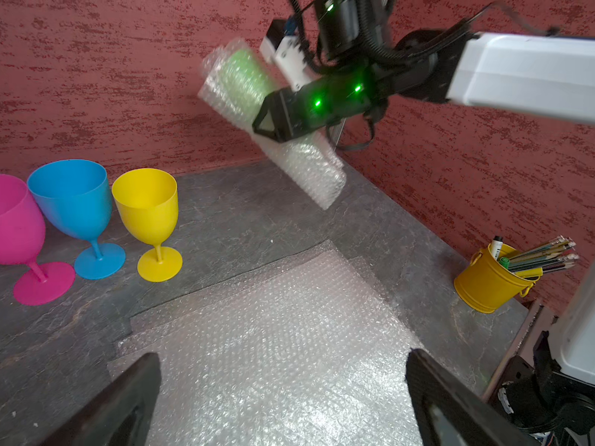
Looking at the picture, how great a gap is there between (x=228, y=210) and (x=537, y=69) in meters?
0.529

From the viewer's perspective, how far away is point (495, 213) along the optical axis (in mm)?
659

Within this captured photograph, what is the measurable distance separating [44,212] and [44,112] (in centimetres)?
23.8

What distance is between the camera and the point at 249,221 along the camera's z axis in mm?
582

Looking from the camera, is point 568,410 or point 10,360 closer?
point 10,360

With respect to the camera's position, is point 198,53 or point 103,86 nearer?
point 103,86

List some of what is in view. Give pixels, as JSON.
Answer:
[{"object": "light green goblet", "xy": [241, 74]}]

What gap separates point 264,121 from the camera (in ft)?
1.143

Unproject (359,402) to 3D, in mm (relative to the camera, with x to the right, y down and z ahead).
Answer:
(86, 235, 357)

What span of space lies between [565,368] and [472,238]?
427 millimetres

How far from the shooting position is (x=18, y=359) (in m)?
0.303

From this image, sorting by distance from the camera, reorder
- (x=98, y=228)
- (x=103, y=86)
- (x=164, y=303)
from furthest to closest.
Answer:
(x=103, y=86)
(x=164, y=303)
(x=98, y=228)

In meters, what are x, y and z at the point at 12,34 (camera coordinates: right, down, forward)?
(-0.423, -0.262, 0.342)

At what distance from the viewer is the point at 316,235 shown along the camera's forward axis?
610 millimetres

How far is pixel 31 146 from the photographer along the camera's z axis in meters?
0.434

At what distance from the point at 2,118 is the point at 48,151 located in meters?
0.075

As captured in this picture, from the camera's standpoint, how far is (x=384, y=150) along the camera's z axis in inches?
33.19

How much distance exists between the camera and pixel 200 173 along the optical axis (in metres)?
0.656
